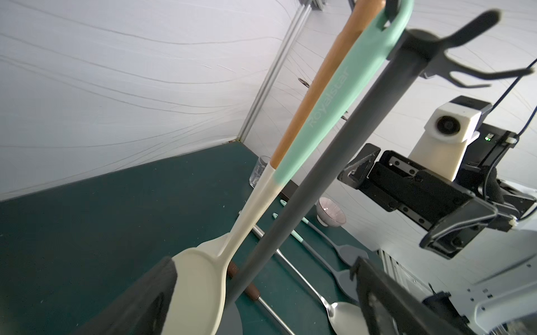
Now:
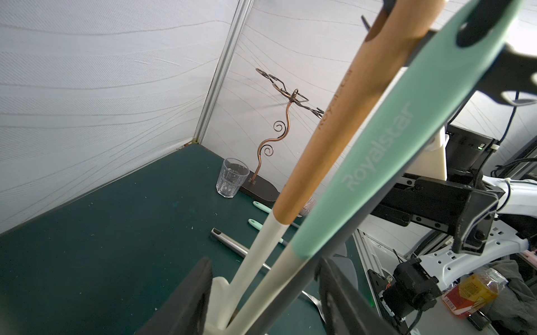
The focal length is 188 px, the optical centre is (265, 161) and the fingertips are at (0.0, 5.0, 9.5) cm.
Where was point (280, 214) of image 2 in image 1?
[273, 160]
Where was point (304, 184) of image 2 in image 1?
[291, 136]
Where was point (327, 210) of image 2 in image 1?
[300, 142]
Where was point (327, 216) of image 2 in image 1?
[298, 148]
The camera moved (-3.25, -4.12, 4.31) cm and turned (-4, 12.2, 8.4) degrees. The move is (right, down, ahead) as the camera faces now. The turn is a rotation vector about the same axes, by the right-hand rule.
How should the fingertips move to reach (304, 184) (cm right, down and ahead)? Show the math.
Match in image 1: (291, 136)
Lens distortion: small
Corrected for the turn = (291, 136) rotated by (4, -12.2, -8.4) degrees = (246, 122)
Shift in y = 122 - 184 = -62 px
Pixels from centre = 122 - 161 = -39 px
Depth = (focal length · move down - pixels from centre · move ahead) / shift = (188 · (-4.12) - (-39) · 4.31) / (-62) = (-774.56 - (-168.09)) / (-62) = -606.47 / (-62) = 9.8 cm
Right of the camera = (x - centre x) · depth / focal length = (304 - 265) · 9.8 / 188 = 2.0 cm
Down from the camera = (y - centre y) · depth / focal length = (184 - 161) · 9.8 / 188 = 1.2 cm
Offset = (right, down, depth) - fingertips = (2.0, 1.2, 9.8) - (0.0, 5.0, 9.5) = (2.0, -3.8, 0.3) cm
If I closed now, would that point be between the fingertips? no
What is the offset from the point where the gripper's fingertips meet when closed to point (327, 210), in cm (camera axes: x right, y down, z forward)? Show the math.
Match in image 1: (300, 142)
Lens distortion: small
Corrected for the turn = (300, 142) rotated by (4, -12.2, -8.4) degrees = (256, 127)
Shift in y = 127 - 210 = -83 px
Pixels from centre = 127 - 161 = -34 px
Depth = (focal length · move down - pixels from centre · move ahead) / shift = (188 · (-4.12) - (-34) · 4.31) / (-83) = (-774.56 - (-146.54)) / (-83) = -628.02 / (-83) = 7.6 cm
Right of the camera = (x - centre x) · depth / focal length = (327 - 265) · 7.6 / 188 = 2.5 cm
Down from the camera = (y - centre y) · depth / focal length = (210 - 161) · 7.6 / 188 = 2.0 cm
Offset = (right, down, depth) - fingertips = (2.5, 2.0, 7.6) - (0.0, 5.0, 9.5) = (2.5, -3.0, -1.9) cm
If I closed now, would that point be between the fingertips? no
